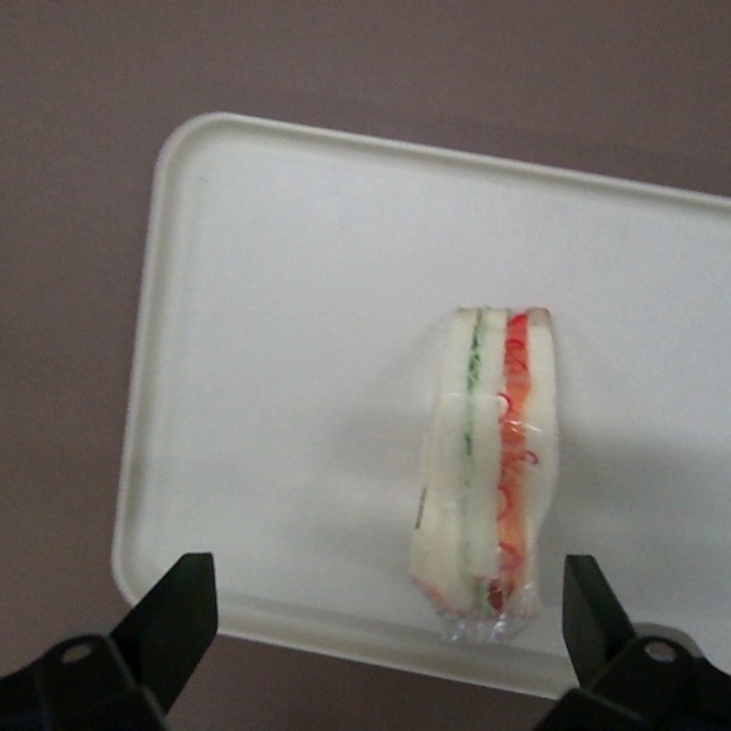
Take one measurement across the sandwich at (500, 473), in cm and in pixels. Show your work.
Real size ≈ 5.7 cm
Opposite edges: (420, 463), (554, 481)
Apparent size = √((554 − 420)² + (481 − 463)²) = 135 px
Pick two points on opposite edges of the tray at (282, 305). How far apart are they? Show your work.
Real size ≈ 27.3 cm
Opposite edges: (464, 682), (552, 170)
Apparent size = √((552 − 464)² + (682 − 170)²) = 520 px
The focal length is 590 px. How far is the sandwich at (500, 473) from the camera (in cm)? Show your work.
Distance = focal length × real size / apparent size = 590 × 5.7 / 135 = 24.9 cm
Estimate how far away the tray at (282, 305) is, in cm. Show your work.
Distance = focal length × real size / apparent size = 590 × 27.3 / 520 = 31.0 cm
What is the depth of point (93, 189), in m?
0.304
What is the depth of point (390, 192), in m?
0.296
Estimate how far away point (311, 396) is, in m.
0.309
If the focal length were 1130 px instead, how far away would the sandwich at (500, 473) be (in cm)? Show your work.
Distance = focal length × real size / apparent size = 1130 × 5.7 / 135 = 47.7 cm
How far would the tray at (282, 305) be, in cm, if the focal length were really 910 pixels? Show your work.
Distance = focal length × real size / apparent size = 910 × 27.3 / 520 = 47.8 cm
